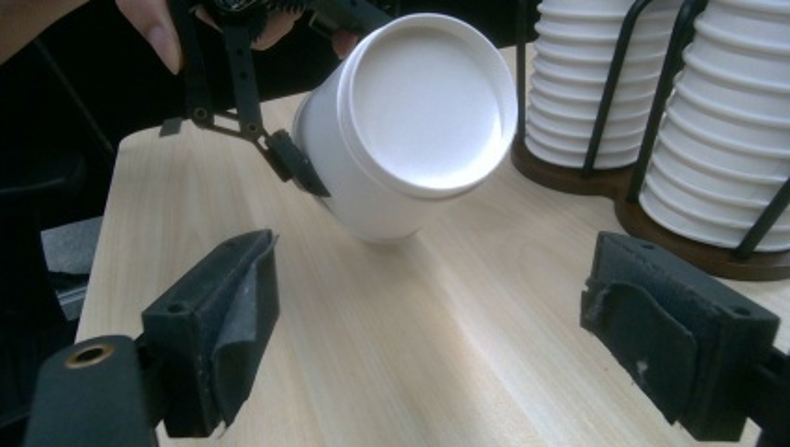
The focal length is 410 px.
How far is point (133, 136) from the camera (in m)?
0.44
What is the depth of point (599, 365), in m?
0.18
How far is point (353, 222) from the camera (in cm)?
20.2
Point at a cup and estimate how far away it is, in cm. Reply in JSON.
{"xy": [420, 103], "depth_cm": 13.2}
